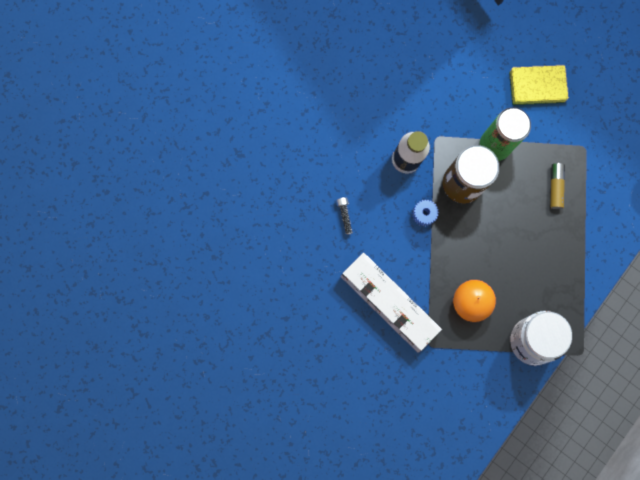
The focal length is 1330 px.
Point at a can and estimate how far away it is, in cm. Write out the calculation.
Pixel: (506, 132)
Opposite edges: (494, 121), (518, 143)
Apparent size = sqrt((518 - 494)**2 + (143 - 121)**2) = 33 px
Real size ~ 4.9 cm
Depth = focal length * real size / apparent size = 1330 * 4.9 / 33 = 197.5 cm
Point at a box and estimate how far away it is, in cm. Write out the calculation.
Pixel: (391, 302)
Opposite edges: (352, 264), (429, 341)
Apparent size = sqrt((429 - 352)**2 + (341 - 264)**2) = 109 px
Real size ~ 16.5 cm
Depth = focal length * real size / apparent size = 1330 * 16.5 / 109 = 201.3 cm
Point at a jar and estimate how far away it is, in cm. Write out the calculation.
Pixel: (541, 338)
Opposite edges: (533, 314), (549, 361)
Apparent size = sqrt((549 - 533)**2 + (361 - 314)**2) = 50 px
Real size ~ 7.2 cm
Depth = focal length * real size / apparent size = 1330 * 7.2 / 50 = 191.5 cm
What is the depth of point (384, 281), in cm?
202.9
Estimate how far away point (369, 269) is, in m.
2.03
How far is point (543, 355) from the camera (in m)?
1.97
